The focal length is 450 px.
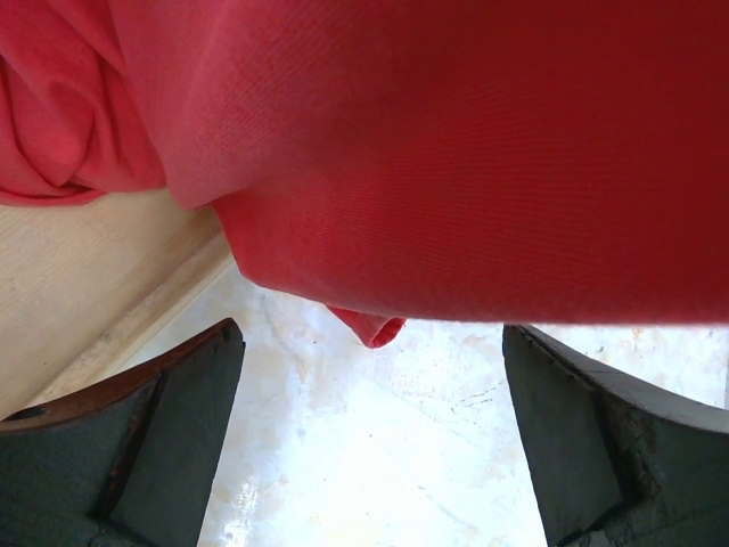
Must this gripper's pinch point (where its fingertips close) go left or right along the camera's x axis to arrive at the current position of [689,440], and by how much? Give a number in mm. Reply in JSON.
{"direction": "right", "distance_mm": 43}

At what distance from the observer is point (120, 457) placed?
7.9 centimetres

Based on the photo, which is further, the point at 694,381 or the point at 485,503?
the point at 694,381

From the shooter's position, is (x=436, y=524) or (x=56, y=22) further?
(x=436, y=524)

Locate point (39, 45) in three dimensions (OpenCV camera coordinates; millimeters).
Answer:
(-138, -95, 183)

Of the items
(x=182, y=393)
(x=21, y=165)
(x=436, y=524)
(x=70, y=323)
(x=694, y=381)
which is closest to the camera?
(x=182, y=393)

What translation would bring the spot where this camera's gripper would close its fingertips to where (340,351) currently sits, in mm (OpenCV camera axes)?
(-22, 34, 159)

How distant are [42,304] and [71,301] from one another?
0.58 inches

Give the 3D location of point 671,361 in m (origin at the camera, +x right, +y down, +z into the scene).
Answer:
(0.261, 0.076, 0.382)

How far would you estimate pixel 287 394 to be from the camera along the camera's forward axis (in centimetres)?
29.7

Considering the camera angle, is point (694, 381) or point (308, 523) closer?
point (308, 523)

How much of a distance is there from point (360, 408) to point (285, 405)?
5.2 cm

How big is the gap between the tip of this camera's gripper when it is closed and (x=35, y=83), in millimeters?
178

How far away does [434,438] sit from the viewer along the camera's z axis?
320 mm

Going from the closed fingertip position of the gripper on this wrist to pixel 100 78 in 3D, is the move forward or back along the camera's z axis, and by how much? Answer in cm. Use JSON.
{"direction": "forward", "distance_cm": 5.3}

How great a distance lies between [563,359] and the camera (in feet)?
0.348

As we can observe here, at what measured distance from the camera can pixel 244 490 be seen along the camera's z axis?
0.284m

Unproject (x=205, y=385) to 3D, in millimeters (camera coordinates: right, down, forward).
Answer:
(-44, 30, 118)

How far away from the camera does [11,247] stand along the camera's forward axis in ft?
0.849

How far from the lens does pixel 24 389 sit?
0.255m

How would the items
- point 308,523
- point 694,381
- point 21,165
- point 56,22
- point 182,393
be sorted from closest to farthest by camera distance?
1. point 182,393
2. point 56,22
3. point 21,165
4. point 308,523
5. point 694,381

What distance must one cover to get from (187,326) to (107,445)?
0.725 ft

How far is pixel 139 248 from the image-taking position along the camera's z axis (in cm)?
27.9

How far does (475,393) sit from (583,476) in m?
0.247

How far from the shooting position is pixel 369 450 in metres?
0.307

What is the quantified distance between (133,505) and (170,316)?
21.2 cm

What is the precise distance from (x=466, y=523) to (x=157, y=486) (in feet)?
0.951
